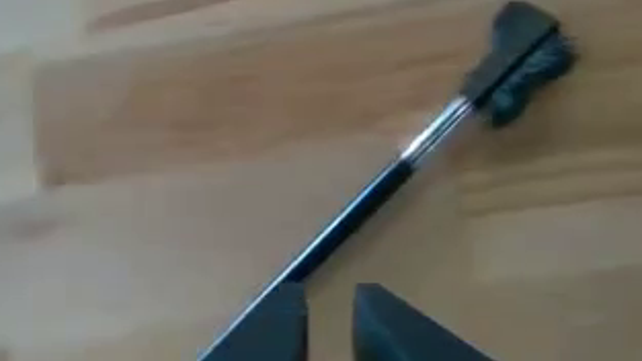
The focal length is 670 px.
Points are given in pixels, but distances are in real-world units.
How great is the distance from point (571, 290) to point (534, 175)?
0.031 m

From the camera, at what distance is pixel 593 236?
17.3cm

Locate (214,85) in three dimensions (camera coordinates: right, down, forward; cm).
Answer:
(-3.1, -2.7, 19.1)

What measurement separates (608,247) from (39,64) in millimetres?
169

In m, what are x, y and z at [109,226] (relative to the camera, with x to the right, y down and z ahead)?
(-0.063, 0.014, 0.193)

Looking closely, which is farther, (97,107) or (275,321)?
(97,107)

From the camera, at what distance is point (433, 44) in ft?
0.599

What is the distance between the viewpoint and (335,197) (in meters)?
0.184

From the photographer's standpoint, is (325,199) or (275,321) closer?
(275,321)

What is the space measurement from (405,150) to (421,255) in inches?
1.11

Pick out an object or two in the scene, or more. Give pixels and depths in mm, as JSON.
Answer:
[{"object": "dark-tipped brush", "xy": [425, 144], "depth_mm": 180}]

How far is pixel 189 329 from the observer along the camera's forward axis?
0.187 metres

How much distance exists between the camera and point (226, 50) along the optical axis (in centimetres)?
19.1

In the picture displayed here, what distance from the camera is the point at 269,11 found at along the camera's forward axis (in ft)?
0.623

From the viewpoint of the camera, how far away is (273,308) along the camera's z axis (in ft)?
0.305

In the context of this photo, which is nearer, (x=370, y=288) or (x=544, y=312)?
(x=370, y=288)

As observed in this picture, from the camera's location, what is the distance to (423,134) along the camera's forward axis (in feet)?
0.592
